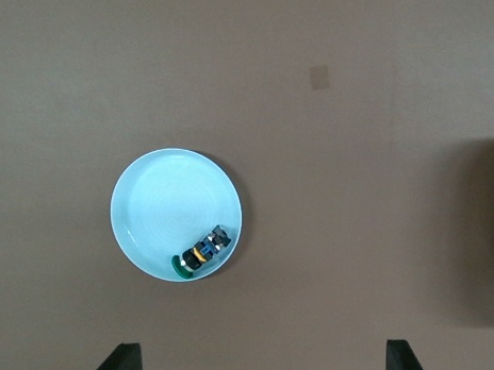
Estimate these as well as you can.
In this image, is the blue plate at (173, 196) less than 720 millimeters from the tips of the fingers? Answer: yes
